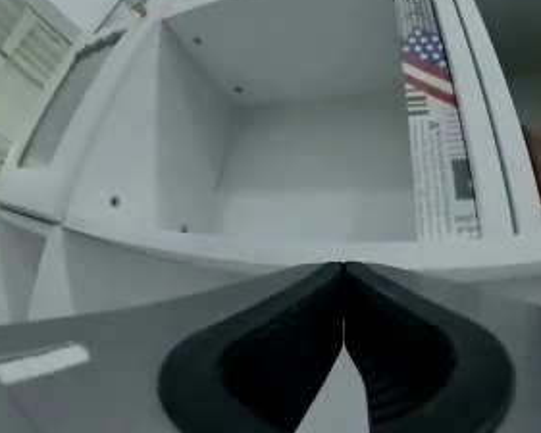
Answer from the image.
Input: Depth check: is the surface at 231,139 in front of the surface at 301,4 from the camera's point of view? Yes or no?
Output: No.
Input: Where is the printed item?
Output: inside the white shelf, at its right side
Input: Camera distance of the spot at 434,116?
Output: Looks like 17.1 centimeters.
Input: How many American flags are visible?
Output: There is one American flag visible.
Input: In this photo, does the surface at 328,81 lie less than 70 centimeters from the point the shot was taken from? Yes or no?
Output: Yes.
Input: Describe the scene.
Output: A black gripper is in the foreground, facing a white shelf unit. The open compartment is mostly empty, apart from a narrow printed item with a flag picture and text standing along its right side.
